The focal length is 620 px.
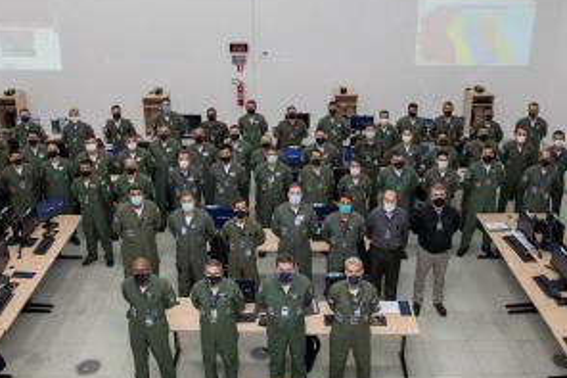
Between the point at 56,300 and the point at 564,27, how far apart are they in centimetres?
1076

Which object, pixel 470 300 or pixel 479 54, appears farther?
pixel 479 54

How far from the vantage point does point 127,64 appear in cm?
1309

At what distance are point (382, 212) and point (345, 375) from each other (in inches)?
75.0

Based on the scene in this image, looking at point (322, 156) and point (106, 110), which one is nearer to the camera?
point (322, 156)

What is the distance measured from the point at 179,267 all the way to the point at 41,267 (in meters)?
1.66

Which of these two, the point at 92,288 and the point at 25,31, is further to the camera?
the point at 25,31

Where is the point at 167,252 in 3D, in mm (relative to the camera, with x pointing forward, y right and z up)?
(9570, -1767, -959)

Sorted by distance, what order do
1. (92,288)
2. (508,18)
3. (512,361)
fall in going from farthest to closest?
(508,18)
(92,288)
(512,361)

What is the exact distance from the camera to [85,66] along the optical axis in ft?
43.0

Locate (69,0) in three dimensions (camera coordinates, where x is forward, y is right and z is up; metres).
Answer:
(12.65, -4.36, 3.84)

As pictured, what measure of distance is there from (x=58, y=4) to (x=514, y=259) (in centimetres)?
1009

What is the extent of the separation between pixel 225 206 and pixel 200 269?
1691 mm

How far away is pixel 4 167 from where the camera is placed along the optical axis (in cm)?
953

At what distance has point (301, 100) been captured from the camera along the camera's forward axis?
43.9 ft

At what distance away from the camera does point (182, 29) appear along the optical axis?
12.8 meters

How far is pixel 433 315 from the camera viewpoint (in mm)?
7916

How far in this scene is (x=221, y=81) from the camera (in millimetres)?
13169

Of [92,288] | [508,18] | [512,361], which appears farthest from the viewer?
[508,18]

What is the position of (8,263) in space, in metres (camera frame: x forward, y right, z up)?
(7.67, -3.36, -0.91)

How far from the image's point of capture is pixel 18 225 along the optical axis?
26.2 feet

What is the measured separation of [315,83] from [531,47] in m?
4.57

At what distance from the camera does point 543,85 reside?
13.3 m
